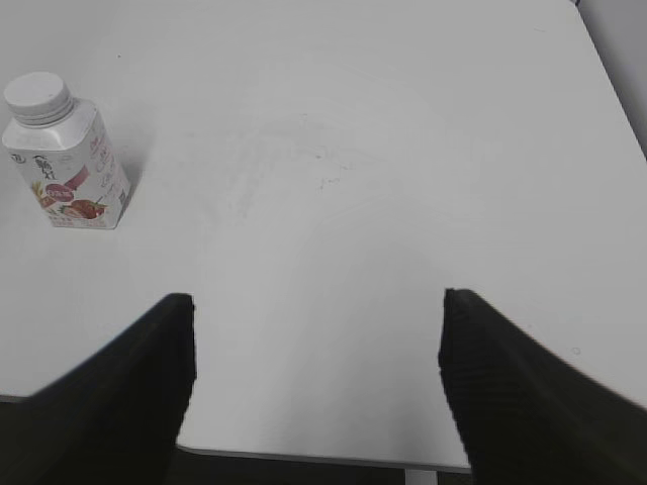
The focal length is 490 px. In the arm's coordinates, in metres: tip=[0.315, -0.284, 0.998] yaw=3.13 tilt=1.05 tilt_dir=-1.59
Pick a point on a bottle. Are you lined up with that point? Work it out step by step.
Bottle: at (68, 173)
Spot straight below the gripper: (307, 483)
Error right in the image ≈ -0.174 m
Error up in the image ≈ 0.194 m
Image right, in the arm's axes = (cos(yaw), sin(yaw)) = (cos(3.13), sin(3.13)) = (-1.000, 0.012)
Image up, in the arm's axes = (-sin(yaw), cos(yaw)) = (-0.012, -1.000)
Move = error right * image right + error up * image up = -0.174 * (-1.000, 0.012) + 0.194 * (-0.012, -1.000) = (0.172, -0.196) m
Target = tip + move = (0.315, -0.284) + (0.172, -0.196) = (0.487, -0.480) m
Length of the move = sqrt(0.172^2 + (-0.196)^2) = 0.261 m
Lined up (within 0.02 m)? 0.261 >= 0.02, so no
